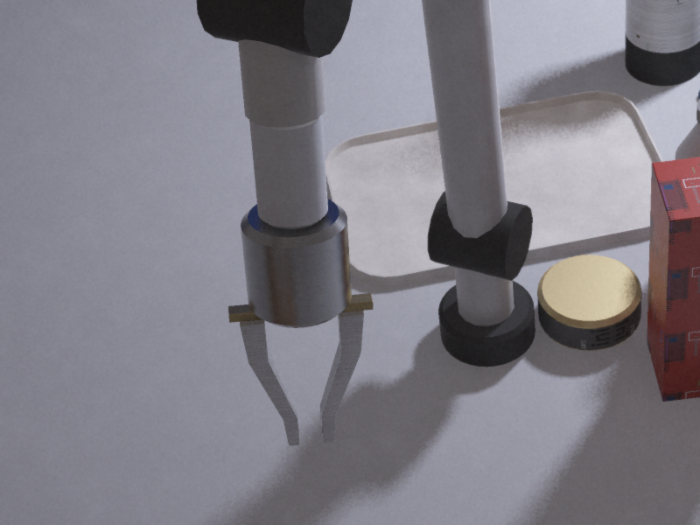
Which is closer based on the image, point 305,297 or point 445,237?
point 305,297

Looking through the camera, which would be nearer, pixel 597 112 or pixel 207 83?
pixel 597 112

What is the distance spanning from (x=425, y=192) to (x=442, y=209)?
23.1 centimetres

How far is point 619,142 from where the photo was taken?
1.450 metres

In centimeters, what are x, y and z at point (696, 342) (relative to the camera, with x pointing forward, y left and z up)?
(117.7, -26.4, -6.1)

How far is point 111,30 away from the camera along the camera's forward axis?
1687mm

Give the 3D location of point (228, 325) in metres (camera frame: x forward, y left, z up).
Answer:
(1.339, 0.105, -0.055)

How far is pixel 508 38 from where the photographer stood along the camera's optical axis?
1592 mm

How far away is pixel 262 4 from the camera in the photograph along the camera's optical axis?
2.666 feet

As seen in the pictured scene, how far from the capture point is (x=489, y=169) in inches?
44.91

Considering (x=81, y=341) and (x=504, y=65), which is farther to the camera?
(x=504, y=65)

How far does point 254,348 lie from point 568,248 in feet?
1.580

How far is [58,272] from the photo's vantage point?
4.637 ft

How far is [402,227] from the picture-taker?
140.0 cm

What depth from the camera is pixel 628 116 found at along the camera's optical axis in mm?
1476

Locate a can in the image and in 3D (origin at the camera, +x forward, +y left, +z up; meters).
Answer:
(589,302), at (1.262, -0.195, -0.032)

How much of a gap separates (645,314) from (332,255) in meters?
0.472

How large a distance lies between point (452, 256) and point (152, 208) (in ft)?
1.231
